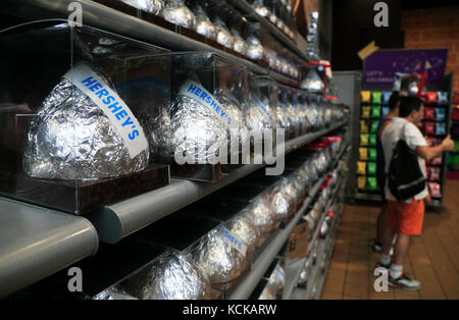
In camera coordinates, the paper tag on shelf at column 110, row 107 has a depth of 43.8 cm.
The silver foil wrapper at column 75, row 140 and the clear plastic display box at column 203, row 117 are 17.1 cm apart.
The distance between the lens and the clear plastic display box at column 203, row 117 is 54.2 cm.
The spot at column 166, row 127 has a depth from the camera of 53.8 cm.
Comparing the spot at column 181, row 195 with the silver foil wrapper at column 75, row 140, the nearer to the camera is the silver foil wrapper at column 75, row 140.
